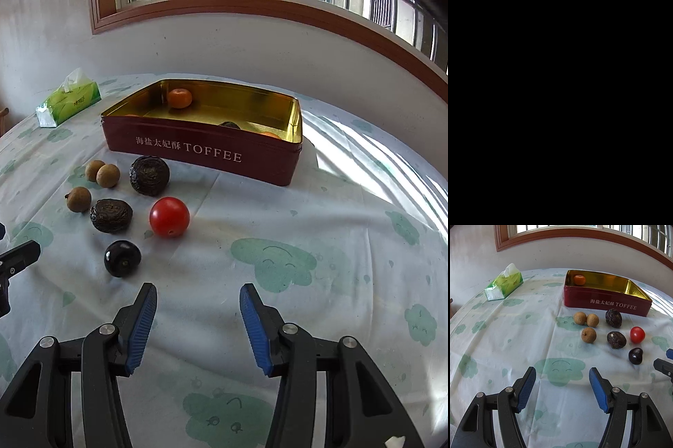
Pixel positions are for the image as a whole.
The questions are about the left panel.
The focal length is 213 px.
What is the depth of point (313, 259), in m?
0.154
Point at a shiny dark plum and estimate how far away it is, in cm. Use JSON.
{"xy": [122, 259], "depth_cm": 13.7}
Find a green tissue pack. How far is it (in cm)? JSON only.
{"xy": [68, 100], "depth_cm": 31.5}
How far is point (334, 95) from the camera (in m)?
0.433
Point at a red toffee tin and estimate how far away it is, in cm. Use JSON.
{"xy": [199, 152], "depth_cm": 20.7}
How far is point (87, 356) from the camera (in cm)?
5.7
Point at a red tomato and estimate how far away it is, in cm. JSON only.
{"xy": [169, 217], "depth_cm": 15.1}
